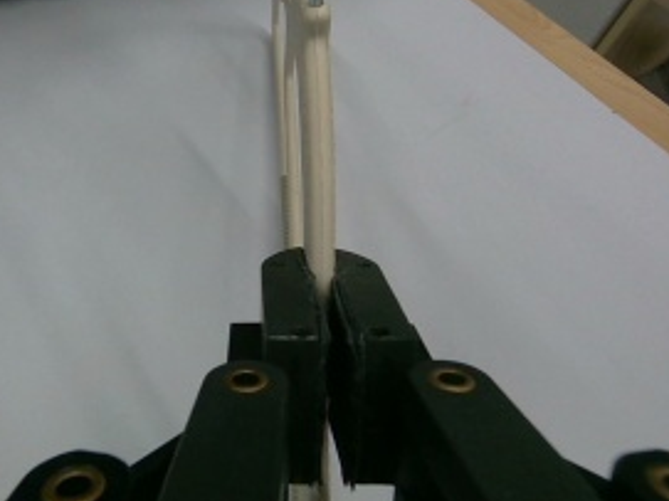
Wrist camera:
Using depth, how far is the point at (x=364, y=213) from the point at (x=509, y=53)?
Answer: Approximately 7.8 inches.
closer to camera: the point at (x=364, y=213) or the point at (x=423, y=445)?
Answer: The point at (x=423, y=445).
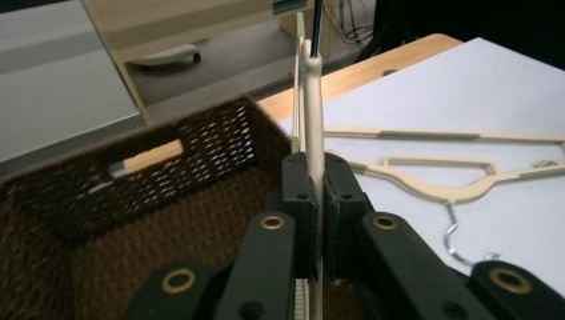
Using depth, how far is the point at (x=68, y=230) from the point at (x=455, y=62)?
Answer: Approximately 28.4 inches.
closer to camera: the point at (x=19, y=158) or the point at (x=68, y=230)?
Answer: The point at (x=68, y=230).
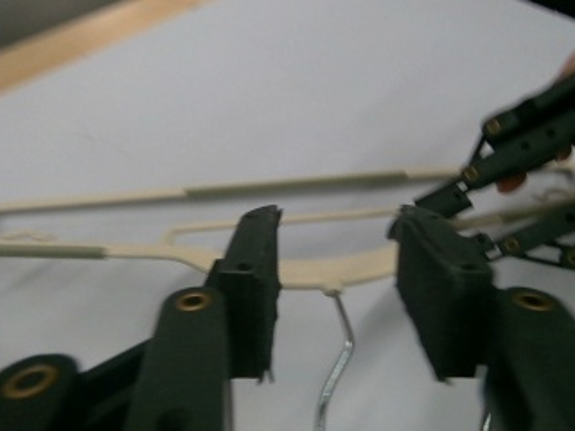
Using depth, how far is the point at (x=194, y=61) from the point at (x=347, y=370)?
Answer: Approximately 11.3 inches.
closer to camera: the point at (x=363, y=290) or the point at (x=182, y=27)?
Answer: The point at (x=363, y=290).
